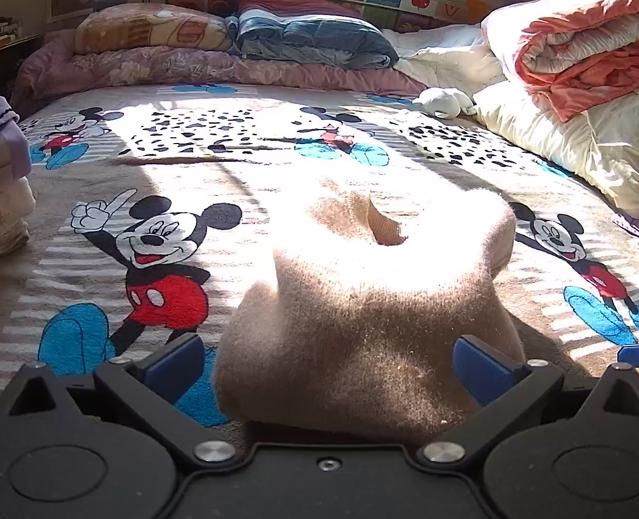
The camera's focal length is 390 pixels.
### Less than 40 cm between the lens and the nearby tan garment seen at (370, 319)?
Yes

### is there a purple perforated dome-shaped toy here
No

